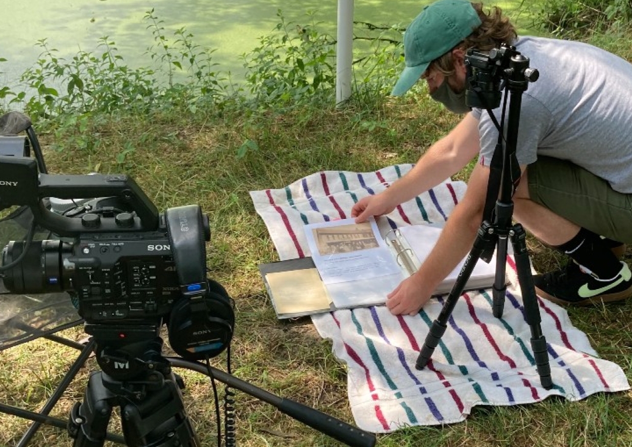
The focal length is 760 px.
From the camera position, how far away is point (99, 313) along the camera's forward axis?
1147 millimetres

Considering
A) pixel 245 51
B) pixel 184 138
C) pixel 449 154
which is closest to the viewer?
pixel 449 154

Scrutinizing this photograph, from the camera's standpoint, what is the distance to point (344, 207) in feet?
9.04

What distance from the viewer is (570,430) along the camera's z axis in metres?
1.88

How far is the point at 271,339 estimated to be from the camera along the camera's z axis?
2.21 metres

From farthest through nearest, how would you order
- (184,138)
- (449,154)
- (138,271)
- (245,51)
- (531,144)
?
1. (245,51)
2. (184,138)
3. (449,154)
4. (531,144)
5. (138,271)

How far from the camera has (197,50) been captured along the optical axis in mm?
4307

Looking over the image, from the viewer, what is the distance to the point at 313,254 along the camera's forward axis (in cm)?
250

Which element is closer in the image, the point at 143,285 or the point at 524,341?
the point at 143,285

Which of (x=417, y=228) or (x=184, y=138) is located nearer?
(x=417, y=228)

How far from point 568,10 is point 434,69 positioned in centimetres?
288

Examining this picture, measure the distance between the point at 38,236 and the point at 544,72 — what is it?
4.34ft

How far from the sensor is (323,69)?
414cm

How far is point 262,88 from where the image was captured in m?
3.53

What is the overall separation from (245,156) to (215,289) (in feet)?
6.11

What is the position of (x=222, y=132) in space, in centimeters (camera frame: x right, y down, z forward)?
(-40, -39, 320)

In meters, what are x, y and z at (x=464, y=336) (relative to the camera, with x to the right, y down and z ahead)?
(0.43, 0.33, 2.20)

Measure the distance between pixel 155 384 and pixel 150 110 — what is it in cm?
239

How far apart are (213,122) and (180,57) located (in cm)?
110

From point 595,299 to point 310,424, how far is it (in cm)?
141

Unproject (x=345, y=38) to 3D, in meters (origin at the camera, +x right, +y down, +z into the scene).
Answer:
(0.12, -0.78, 3.19)

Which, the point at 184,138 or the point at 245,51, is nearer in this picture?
the point at 184,138

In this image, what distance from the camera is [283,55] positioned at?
4271mm
